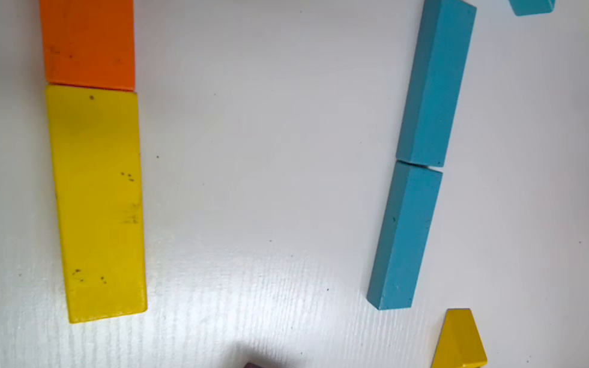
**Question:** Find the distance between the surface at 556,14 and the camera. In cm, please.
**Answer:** 28.0

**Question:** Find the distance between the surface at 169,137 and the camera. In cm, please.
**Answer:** 19.6

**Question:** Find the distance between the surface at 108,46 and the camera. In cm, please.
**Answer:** 16.8

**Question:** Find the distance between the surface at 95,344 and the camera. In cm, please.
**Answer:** 20.0

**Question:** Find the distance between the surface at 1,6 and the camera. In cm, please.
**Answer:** 16.7

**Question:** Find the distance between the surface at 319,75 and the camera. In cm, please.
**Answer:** 21.9

